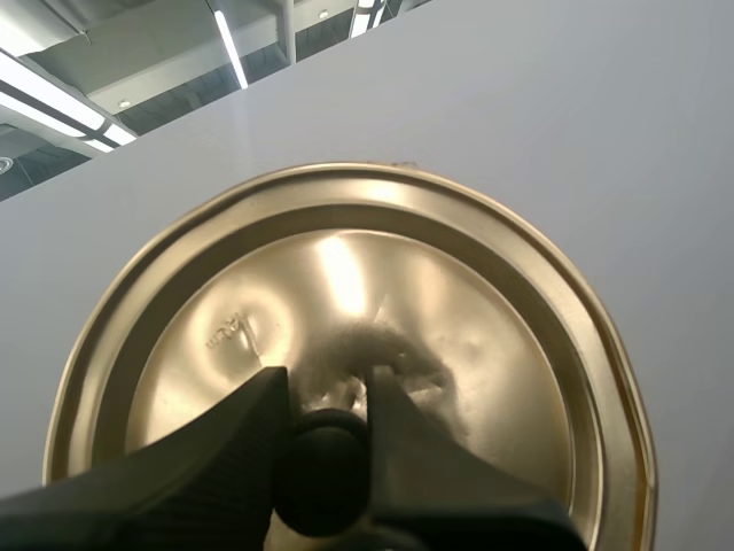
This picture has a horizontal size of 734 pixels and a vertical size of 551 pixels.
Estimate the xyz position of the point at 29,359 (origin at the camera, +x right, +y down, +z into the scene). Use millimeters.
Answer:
(-184, 46, 235)

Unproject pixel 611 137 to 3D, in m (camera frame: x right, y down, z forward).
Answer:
(0.149, -0.086, 0.278)

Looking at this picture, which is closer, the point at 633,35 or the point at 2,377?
the point at 2,377

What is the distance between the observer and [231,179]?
0.259m

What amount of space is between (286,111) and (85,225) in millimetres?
132

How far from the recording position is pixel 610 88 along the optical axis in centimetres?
28.6

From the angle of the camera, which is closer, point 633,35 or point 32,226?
point 32,226

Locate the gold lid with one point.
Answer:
[345,346]

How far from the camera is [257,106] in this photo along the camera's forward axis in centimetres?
27.1

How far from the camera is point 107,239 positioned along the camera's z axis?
9.80 inches

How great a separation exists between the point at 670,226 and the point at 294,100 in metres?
0.240

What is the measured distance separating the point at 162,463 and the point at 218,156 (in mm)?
223

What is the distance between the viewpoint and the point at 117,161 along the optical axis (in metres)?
0.257

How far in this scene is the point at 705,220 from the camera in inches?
10.50

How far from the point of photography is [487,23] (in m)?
0.294

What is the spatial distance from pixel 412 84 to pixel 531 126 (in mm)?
79

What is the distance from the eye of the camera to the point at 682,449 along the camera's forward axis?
0.777 ft
